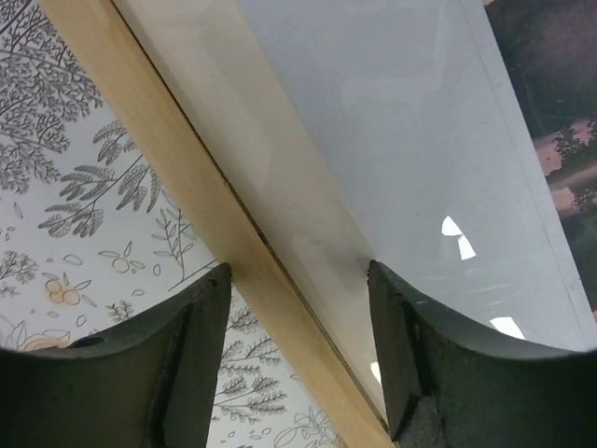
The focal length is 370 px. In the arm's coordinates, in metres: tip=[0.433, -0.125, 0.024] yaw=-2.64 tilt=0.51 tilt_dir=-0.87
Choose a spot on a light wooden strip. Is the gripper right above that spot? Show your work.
Light wooden strip: at (96, 33)
Where the gripper would land: (302, 261)
Error right in the picture ≈ -0.074 m
Error up in the picture ≈ 0.090 m
Picture right, in the arm's axes = (cos(yaw), sin(yaw)) = (cos(-2.64), sin(-2.64)) = (-0.877, -0.481)
Picture up, in the arm's axes = (-sin(yaw), cos(yaw)) = (0.481, -0.877)
Move = error right × picture right + error up × picture up = -0.074 × (-0.877, -0.481) + 0.090 × (0.481, -0.877) = (0.108, -0.043) m
Target = tip + move = (0.433, -0.125) + (0.108, -0.043) = (0.541, -0.168) m
Length of the move = √(0.108² + (-0.043)²) = 0.116 m
Lined up (within 0.02 m)? 0.116 ≥ 0.02, so no
